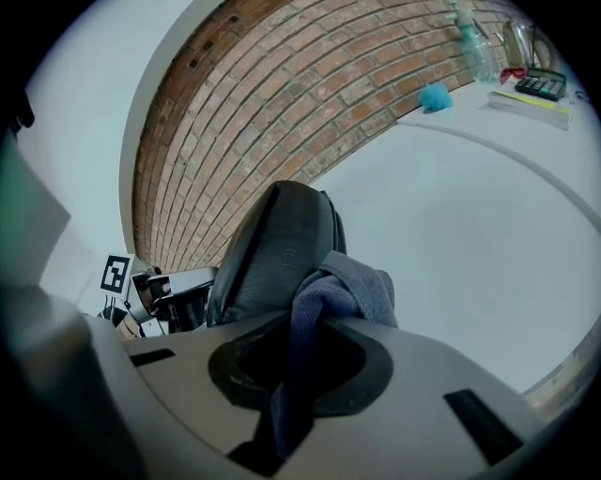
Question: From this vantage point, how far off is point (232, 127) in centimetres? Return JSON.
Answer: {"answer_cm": 37.5}

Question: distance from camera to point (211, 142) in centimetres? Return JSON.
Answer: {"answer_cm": 40.4}

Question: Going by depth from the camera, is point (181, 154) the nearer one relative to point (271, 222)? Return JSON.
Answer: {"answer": false}

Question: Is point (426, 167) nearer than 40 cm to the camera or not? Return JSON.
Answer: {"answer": true}

